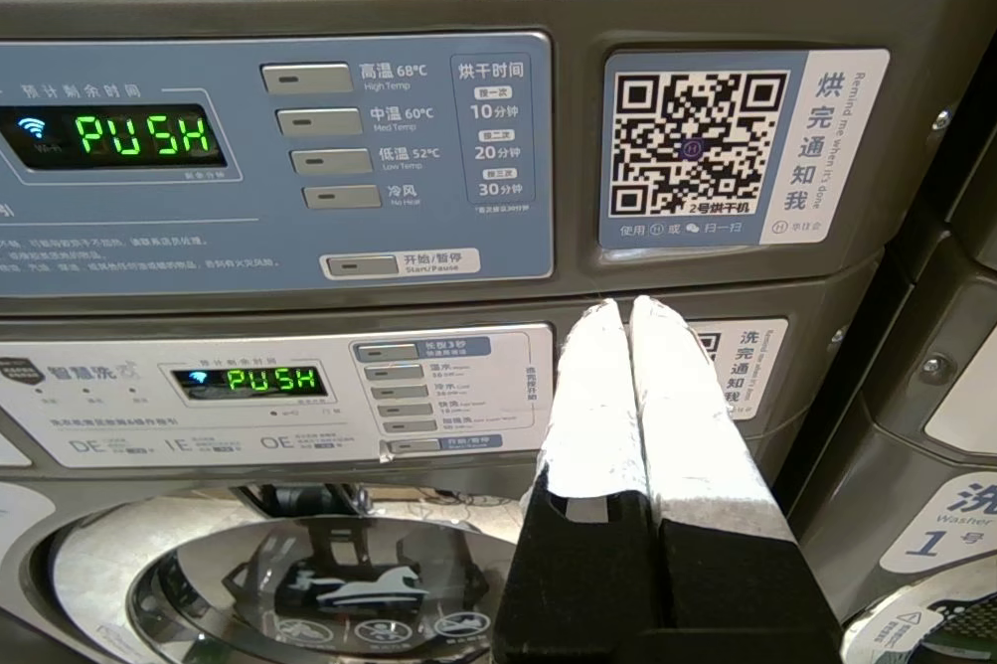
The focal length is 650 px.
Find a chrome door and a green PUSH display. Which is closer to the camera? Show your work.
Chrome door: at (303, 581), depth ≈ 53.6 cm
Green PUSH display: at (141, 135), depth ≈ 21.6 cm
Comparison: 21.6 < 53.6
Answer: green PUSH display
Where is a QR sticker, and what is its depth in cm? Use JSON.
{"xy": [699, 142], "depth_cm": 24.0}
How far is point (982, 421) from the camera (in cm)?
35.8
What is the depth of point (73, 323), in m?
0.28
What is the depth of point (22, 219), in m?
0.24
